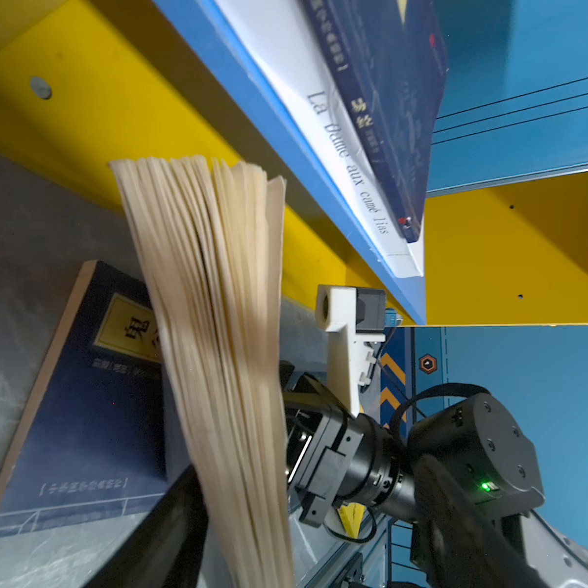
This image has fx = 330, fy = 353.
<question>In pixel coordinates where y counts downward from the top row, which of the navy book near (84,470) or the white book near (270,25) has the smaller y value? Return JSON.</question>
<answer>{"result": "the white book"}</answer>
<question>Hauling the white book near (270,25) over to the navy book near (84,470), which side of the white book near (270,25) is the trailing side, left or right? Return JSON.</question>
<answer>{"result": "right"}</answer>
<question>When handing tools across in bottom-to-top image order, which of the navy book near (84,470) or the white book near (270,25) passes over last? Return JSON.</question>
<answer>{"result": "the white book"}</answer>
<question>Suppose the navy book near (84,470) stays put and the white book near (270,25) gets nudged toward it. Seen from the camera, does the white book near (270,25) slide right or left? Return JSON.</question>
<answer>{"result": "left"}</answer>
